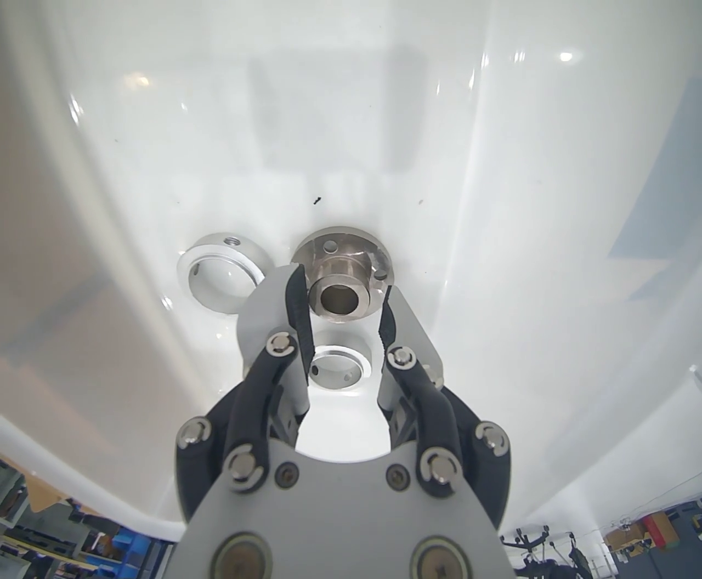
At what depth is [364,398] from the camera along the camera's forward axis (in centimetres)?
21.6

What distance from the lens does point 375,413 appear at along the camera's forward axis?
22.8 cm

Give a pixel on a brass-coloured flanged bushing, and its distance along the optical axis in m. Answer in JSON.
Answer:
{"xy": [343, 274], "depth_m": 0.120}

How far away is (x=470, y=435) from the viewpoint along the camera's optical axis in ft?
0.234

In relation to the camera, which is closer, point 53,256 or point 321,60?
point 321,60

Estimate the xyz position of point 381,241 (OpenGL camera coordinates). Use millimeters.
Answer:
(21, 26, -135)

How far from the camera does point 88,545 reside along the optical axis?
2592 mm

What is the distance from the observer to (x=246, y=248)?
13.4 cm

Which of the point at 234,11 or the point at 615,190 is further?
the point at 615,190

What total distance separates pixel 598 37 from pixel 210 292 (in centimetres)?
21.0

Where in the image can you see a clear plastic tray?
(549,220)

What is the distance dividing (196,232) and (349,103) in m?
0.097

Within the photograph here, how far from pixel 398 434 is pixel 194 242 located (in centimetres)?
13.4

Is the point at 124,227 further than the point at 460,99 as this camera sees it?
Yes

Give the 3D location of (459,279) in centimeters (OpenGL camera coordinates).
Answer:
(6.6, 0.8, -14.6)

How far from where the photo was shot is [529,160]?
0.360 ft

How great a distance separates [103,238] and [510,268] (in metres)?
0.223

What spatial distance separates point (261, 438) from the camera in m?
0.064

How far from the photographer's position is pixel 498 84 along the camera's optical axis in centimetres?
9.5
